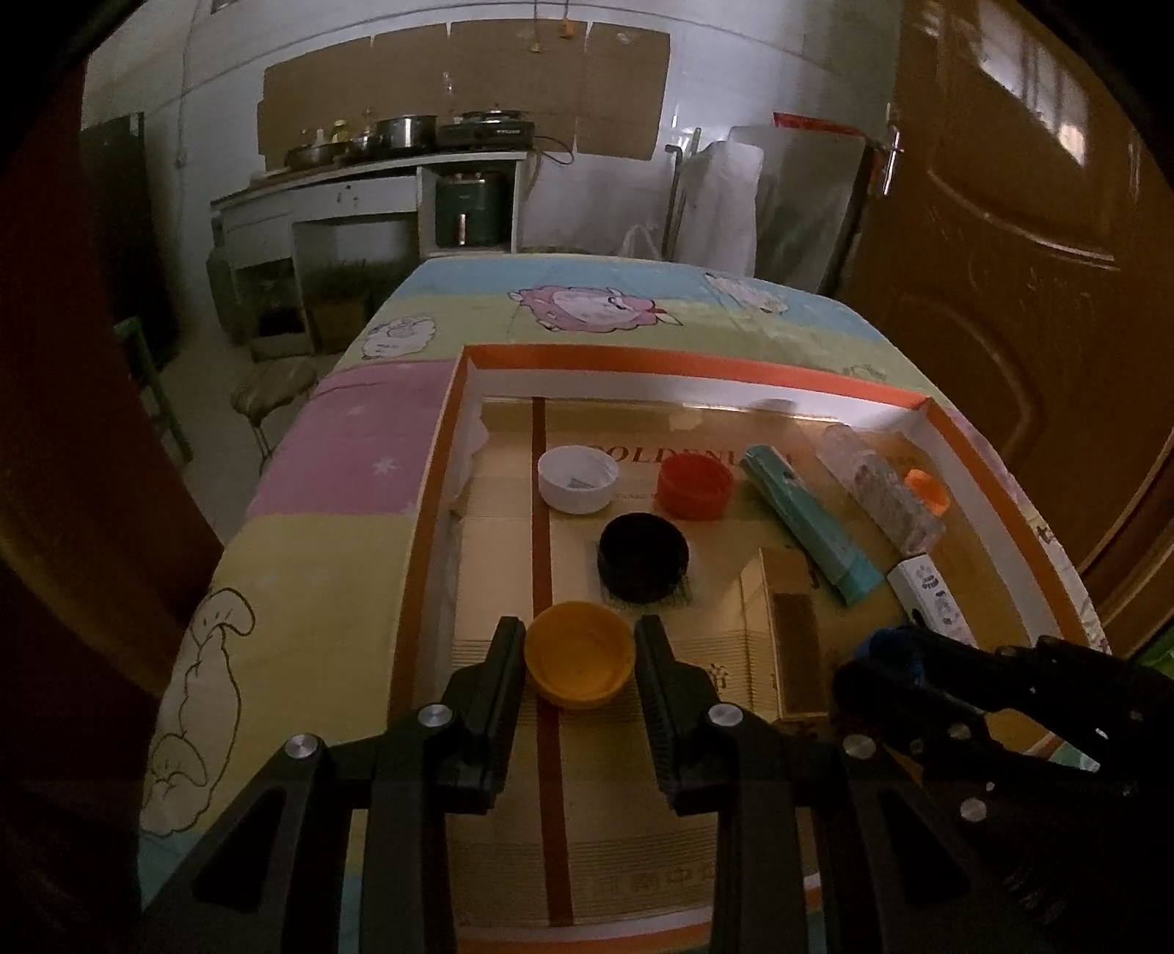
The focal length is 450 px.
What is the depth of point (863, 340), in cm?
39.0
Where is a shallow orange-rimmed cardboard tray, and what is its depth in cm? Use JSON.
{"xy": [580, 859], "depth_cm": 9.3}
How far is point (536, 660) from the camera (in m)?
0.121
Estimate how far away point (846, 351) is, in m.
0.352
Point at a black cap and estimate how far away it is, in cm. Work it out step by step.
Location: (642, 561)
Edge pixels: (597, 558), (688, 558)
Span in the image = 688 − 597 = 91 px
Actual span ≈ 3.1 cm
Depth = focal length × actual span / span in the image = 450 × 3.1 / 91 = 15.3 cm
